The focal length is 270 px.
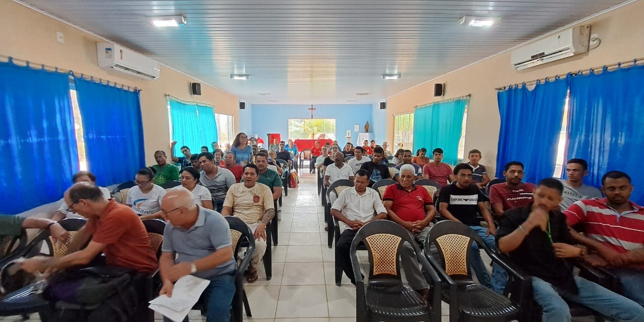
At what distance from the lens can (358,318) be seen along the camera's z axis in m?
1.82

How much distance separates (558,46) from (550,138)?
1083mm

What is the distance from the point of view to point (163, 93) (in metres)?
5.26

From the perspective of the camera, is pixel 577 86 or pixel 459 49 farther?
pixel 459 49

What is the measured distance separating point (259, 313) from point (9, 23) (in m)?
3.43

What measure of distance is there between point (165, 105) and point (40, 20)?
2.64 m

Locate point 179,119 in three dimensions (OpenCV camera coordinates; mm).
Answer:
(-3049, -891, 5844)

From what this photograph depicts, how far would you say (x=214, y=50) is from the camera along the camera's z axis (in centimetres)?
420

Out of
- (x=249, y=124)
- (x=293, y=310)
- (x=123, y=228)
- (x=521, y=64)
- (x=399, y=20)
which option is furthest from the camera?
(x=249, y=124)

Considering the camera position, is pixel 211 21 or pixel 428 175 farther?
pixel 428 175

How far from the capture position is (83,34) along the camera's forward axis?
333cm

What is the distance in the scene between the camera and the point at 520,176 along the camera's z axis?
9.77 ft

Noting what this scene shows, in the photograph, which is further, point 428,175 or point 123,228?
point 428,175

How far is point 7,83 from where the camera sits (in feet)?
8.05

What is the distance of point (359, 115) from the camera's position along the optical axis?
1438cm

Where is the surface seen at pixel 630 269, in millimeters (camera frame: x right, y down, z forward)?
(2276, 804, 2012)

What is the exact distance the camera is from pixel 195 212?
178 centimetres

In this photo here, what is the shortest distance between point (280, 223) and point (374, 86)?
5.18 meters

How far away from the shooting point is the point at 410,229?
2930mm

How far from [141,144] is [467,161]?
5.93m

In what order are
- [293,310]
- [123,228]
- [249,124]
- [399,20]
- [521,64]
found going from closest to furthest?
[123,228], [293,310], [399,20], [521,64], [249,124]

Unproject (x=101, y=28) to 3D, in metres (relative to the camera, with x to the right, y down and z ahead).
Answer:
(-2.66, -1.60, 3.29)

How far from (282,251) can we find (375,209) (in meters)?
1.34
